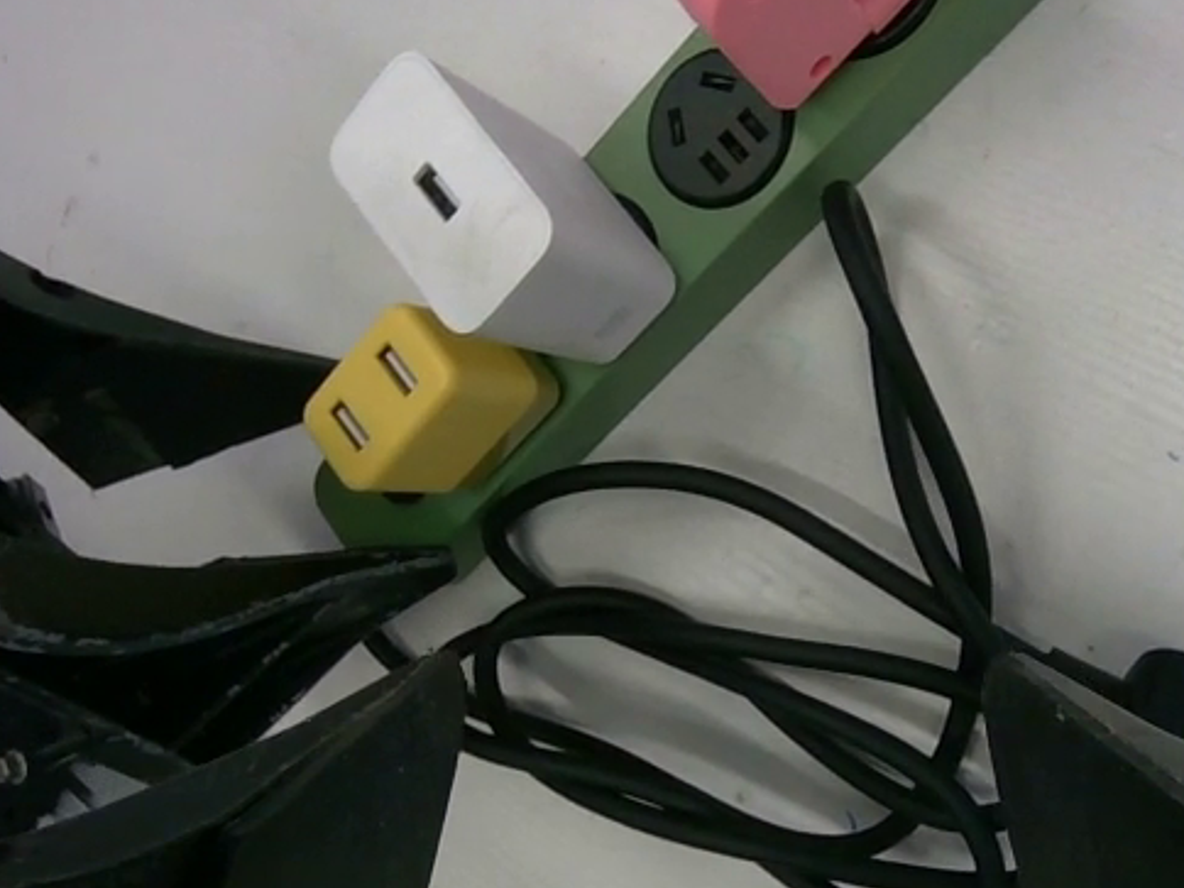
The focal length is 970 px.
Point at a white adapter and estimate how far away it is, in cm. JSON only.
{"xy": [507, 231], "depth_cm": 18.1}
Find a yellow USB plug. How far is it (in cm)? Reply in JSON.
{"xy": [421, 412], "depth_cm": 20.5}
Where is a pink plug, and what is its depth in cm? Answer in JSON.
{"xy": [786, 20], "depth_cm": 18.0}
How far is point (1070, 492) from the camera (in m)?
0.227
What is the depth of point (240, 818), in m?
0.084
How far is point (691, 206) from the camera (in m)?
0.228
